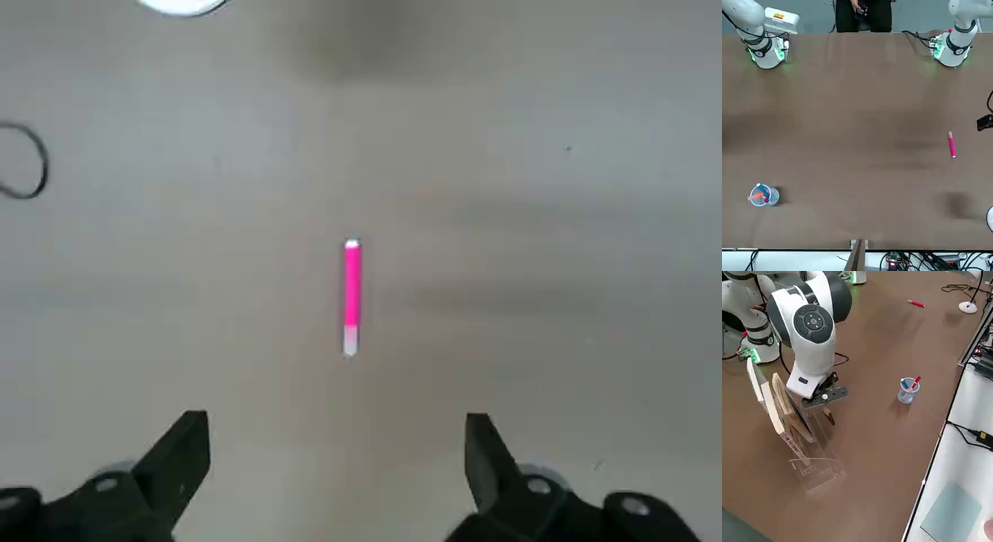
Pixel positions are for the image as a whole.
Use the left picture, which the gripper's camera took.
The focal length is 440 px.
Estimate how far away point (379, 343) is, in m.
0.515
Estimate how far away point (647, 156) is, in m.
0.463
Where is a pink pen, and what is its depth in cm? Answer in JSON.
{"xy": [352, 297], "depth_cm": 49.1}
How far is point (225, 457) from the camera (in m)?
0.554
